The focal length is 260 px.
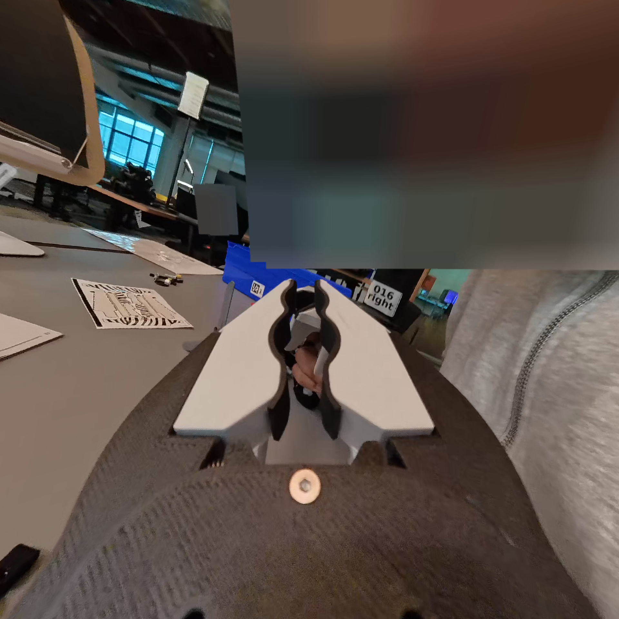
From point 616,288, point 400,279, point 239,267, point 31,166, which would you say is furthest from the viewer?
point 239,267

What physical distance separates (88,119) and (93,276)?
24.0 centimetres

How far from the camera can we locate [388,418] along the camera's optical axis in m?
0.067

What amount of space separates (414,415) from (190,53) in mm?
6462

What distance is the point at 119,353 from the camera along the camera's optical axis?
0.810 ft

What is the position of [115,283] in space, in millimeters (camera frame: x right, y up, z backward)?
(-297, 39, -399)

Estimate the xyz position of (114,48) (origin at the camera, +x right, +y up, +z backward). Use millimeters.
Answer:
(-3680, 4943, -4912)

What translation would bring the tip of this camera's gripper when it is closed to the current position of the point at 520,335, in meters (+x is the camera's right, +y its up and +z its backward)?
(0.153, -0.033, -0.036)

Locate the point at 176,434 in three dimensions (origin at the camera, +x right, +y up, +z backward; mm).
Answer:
(-32, -30, -63)

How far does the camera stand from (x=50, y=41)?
0.342m

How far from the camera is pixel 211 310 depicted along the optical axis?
0.445 meters

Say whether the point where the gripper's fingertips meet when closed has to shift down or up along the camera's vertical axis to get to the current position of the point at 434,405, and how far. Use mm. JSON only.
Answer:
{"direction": "down", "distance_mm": 40}

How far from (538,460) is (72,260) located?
605mm

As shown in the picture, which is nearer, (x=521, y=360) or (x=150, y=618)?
(x=150, y=618)

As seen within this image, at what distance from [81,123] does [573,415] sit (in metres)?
0.613

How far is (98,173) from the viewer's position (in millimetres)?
408

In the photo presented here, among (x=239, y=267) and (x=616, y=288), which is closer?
(x=616, y=288)

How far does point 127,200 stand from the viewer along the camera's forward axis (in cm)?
205.0

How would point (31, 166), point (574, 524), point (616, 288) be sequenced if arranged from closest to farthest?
point (574, 524), point (616, 288), point (31, 166)

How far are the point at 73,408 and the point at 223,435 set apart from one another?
181 millimetres

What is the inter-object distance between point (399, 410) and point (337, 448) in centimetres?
19.7

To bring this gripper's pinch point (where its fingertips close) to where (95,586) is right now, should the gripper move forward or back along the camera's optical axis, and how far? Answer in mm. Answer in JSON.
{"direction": "back", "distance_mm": 114}

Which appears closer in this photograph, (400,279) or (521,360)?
(521,360)

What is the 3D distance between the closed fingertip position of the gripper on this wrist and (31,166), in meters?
0.426

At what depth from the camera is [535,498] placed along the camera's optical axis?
14.4 centimetres

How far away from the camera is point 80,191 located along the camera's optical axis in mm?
4435

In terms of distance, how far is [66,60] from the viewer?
358mm
